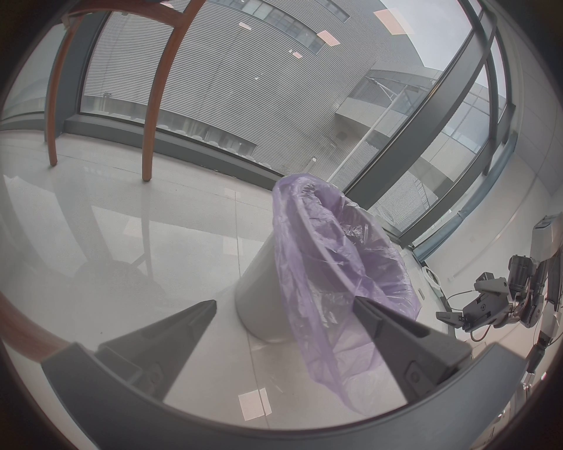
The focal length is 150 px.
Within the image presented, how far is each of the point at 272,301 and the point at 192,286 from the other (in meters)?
0.162

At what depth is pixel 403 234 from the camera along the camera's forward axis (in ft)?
5.481

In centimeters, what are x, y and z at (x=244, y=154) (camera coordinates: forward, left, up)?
(58.2, 15.0, 29.5)

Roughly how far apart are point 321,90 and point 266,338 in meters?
0.792

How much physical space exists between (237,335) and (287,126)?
0.690 meters

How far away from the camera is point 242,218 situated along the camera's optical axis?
43.0cm

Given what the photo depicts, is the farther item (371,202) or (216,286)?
(371,202)

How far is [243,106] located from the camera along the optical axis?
1.504 ft

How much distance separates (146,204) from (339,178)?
846mm

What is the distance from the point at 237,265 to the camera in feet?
1.062

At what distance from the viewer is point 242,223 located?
0.417 m

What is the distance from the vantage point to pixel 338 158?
70.1cm

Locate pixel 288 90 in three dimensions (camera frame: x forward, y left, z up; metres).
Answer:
(0.445, -0.025, 0.502)

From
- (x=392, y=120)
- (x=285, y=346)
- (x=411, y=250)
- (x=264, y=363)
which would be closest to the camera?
(x=264, y=363)

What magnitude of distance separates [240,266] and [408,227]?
7.029 feet

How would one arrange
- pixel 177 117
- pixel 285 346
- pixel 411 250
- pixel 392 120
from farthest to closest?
pixel 411 250, pixel 392 120, pixel 177 117, pixel 285 346

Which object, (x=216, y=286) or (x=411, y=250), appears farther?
(x=411, y=250)

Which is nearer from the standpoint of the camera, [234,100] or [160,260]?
[160,260]

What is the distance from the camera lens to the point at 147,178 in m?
0.298

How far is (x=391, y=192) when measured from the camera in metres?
1.003

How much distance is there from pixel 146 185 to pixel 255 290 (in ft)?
1.257

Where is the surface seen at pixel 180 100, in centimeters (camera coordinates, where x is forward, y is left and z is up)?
(37.1, 35.2, 43.9)

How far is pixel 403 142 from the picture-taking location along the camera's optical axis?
0.591 metres
